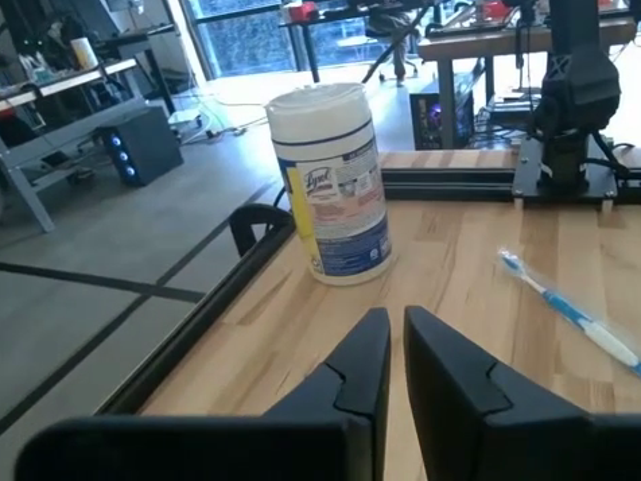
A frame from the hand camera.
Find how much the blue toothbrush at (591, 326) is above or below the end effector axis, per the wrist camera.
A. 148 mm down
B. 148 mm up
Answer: A
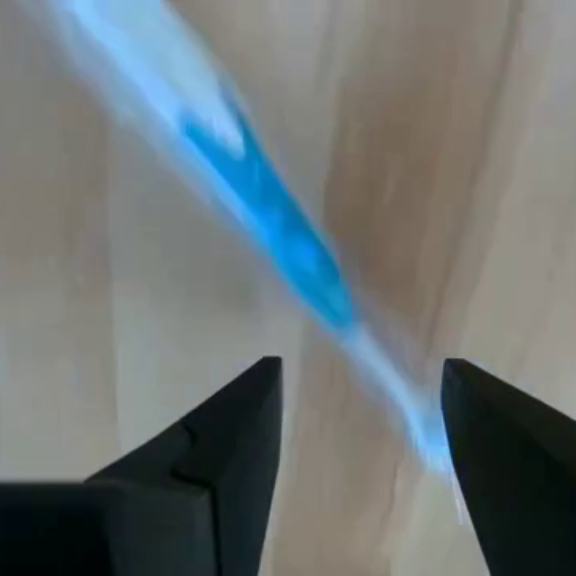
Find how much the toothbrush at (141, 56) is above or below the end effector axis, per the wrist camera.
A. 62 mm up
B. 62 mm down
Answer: A
